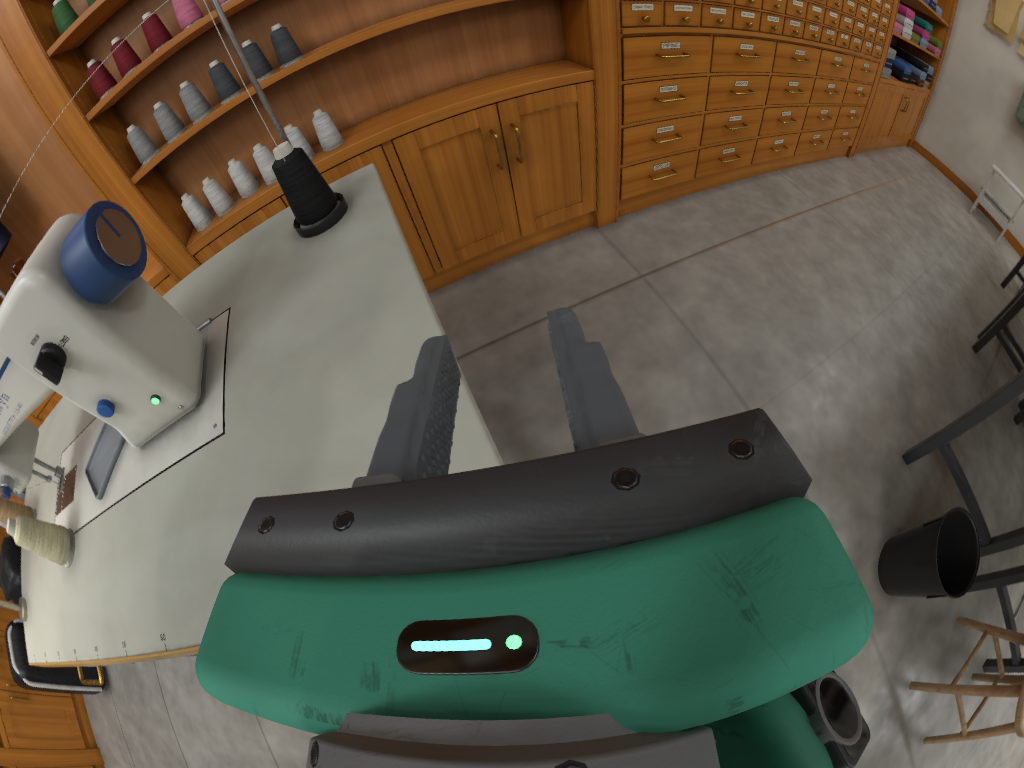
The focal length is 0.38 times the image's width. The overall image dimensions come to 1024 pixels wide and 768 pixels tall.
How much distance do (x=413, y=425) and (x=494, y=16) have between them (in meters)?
1.228

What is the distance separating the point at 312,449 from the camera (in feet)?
0.915

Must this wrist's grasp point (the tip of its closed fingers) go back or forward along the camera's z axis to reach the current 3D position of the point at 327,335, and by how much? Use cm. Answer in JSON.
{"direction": "forward", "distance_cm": 18.1}

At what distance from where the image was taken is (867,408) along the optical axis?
0.908 m

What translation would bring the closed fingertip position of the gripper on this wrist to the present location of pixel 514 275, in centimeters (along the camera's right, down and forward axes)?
(1.3, -37.3, 120.6)

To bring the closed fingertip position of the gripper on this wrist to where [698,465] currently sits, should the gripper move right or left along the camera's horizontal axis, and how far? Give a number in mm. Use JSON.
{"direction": "right", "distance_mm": 34}

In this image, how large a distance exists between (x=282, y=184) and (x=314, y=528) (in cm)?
46.1

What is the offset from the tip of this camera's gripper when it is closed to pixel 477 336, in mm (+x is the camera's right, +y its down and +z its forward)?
(-108, -138, 1101)

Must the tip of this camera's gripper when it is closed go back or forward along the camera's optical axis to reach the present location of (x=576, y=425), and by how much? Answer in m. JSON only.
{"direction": "back", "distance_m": 0.061}

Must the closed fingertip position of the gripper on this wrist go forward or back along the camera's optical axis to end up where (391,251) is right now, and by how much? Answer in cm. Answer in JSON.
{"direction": "forward", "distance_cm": 22.3}

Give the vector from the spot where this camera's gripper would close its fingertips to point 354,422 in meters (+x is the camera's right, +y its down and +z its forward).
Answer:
(-0.118, 0.046, 0.133)

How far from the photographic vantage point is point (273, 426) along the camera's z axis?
29.5cm

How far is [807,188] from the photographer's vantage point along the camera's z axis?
1436 mm

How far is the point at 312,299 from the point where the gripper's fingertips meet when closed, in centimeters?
30.2

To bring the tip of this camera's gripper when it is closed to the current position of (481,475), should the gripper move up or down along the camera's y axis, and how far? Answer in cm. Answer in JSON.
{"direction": "down", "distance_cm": 3.2}

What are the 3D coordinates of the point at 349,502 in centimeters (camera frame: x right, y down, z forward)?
(-3.1, 2.3, 6.8)

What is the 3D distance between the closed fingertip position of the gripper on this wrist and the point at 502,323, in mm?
1126

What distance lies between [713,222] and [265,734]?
249.8 centimetres

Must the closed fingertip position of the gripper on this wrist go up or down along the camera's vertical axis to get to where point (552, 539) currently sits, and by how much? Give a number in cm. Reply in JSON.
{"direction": "down", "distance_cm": 3.8}

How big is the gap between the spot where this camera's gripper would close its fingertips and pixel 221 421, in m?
0.327
